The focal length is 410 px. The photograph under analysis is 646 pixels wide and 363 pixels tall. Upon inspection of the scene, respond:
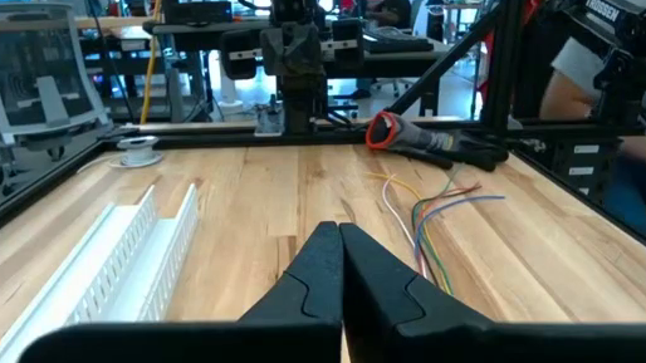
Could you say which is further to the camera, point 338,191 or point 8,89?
point 8,89

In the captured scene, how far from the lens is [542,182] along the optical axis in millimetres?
569

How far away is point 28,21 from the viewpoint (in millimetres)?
1951

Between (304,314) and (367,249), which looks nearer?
(304,314)

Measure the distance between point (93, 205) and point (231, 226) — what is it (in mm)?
199

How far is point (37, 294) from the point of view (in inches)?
14.15

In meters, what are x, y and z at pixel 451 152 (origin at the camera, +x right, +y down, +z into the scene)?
(0.202, -0.046, 0.648)

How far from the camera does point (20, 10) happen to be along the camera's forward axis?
192.3 cm

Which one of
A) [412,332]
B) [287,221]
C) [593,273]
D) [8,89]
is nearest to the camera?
[412,332]

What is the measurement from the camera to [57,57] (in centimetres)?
206.0

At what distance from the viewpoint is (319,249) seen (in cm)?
8.7

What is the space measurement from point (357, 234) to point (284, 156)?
571mm

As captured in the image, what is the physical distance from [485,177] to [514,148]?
0.707 ft

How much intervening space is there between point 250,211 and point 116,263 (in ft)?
0.551

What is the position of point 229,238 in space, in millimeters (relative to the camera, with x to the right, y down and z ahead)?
(-103, 62, 443)

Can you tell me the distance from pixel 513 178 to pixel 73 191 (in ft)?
2.013

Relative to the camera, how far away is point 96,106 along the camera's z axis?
7.254 feet

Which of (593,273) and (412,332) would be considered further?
(593,273)

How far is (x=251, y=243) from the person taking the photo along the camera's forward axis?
1.430 ft

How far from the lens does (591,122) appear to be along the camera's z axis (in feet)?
2.643

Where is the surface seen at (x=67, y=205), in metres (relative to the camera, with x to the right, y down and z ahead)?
(-0.330, 0.031, 0.509)

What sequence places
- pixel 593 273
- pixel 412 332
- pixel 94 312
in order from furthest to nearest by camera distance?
1. pixel 593 273
2. pixel 94 312
3. pixel 412 332

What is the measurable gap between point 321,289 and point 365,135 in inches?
26.14
